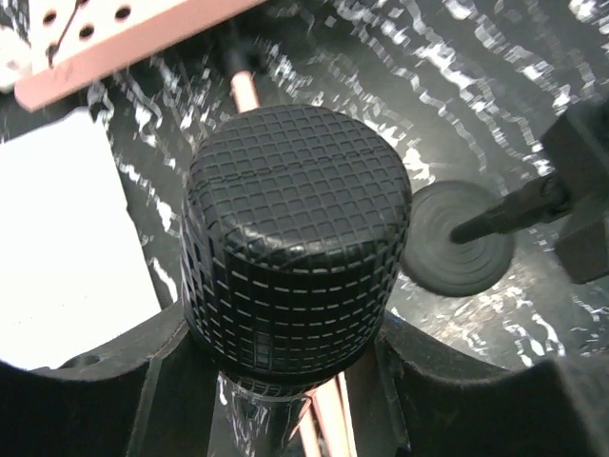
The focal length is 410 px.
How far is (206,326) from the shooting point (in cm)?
8.1

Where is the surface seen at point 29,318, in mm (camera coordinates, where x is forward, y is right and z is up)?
(387, -268, -88)

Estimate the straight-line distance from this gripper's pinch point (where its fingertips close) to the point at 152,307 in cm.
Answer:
27.6

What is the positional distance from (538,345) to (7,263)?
515 mm

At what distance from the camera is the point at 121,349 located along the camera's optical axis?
0.078 metres

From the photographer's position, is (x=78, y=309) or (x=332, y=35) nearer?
(x=78, y=309)

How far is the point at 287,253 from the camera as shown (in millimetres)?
60

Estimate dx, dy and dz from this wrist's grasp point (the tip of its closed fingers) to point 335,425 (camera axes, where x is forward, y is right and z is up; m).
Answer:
(0.187, 0.034, -0.142)

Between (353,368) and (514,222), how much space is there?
203mm

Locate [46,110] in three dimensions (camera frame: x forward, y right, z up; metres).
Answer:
(0.427, -0.277, 0.126)

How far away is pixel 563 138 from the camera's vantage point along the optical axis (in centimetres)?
20.6

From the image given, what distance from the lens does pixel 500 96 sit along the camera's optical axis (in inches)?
16.47

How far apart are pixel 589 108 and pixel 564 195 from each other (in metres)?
0.044

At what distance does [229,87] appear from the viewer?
16.78 inches

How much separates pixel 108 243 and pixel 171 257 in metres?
0.065

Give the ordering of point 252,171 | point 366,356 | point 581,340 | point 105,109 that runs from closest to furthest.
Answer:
point 252,171, point 366,356, point 581,340, point 105,109

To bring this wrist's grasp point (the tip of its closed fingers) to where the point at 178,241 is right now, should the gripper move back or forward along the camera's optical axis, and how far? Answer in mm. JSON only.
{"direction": "forward", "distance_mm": 251}

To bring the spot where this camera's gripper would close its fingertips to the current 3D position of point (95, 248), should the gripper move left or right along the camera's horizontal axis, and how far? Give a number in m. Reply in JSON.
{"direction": "left", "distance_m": 0.198}

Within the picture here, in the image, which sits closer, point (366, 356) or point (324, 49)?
point (366, 356)

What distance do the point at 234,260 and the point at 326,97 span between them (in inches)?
15.25

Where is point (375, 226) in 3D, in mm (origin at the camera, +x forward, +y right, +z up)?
(65, 11, 0)

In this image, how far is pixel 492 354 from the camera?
376 mm

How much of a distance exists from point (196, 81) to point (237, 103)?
7.0cm

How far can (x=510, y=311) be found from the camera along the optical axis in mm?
382

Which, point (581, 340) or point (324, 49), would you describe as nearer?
point (581, 340)

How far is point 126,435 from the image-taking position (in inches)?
2.26

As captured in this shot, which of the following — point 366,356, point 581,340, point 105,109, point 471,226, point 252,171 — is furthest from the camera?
point 105,109
